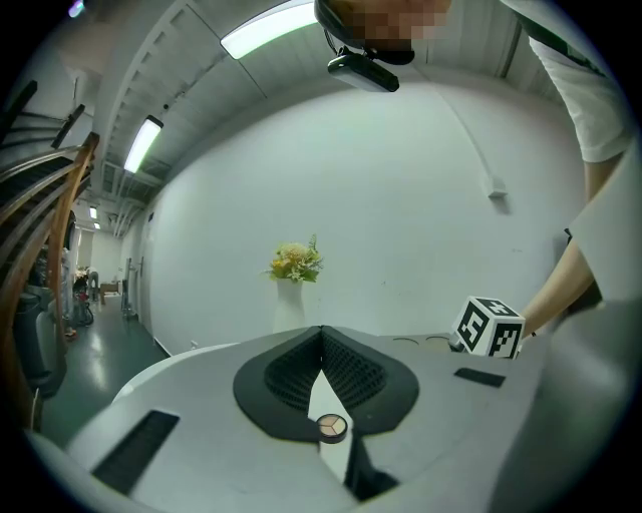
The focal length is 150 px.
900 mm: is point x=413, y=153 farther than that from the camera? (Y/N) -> N
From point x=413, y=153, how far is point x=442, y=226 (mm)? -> approx. 355 mm
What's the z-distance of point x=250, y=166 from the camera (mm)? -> approx. 874 mm
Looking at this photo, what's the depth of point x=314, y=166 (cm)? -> approx. 69.6 cm
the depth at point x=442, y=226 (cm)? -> approx. 47.2 cm
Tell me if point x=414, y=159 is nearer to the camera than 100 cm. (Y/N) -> Y
